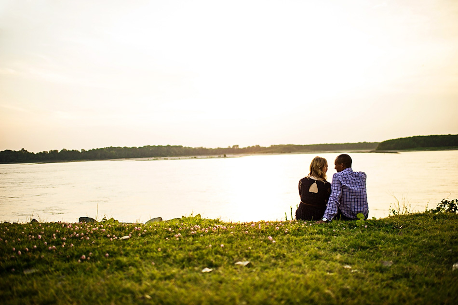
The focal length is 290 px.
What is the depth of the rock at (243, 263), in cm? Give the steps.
Edge pixels: (234, 263), (249, 262)
Actual size ≈ 27.8 cm
Apparent size = √((249 - 234)² + (263 - 262)²) = 15 px
Depth = focal length · actual size / apparent size = 290 · 27.8 / 15 = 537.5 cm
